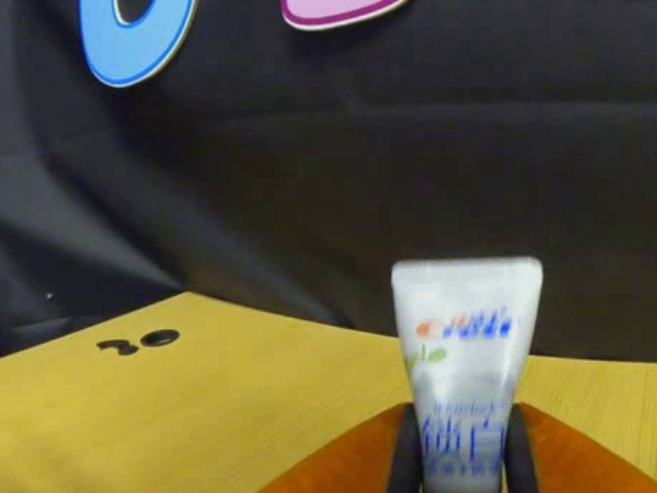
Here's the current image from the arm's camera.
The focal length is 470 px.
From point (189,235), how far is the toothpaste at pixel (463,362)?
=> distance from point (189,235) to the toothpaste at pixel (463,362) is roughly 0.53 m
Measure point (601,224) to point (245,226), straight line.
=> Point (601,224) and point (245,226) sit about 0.37 m from each other.
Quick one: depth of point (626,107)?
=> From where the picture was taken, point (626,107) is about 0.23 m away.
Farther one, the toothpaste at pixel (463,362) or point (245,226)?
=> As for the toothpaste at pixel (463,362) and point (245,226), the farther away is point (245,226).
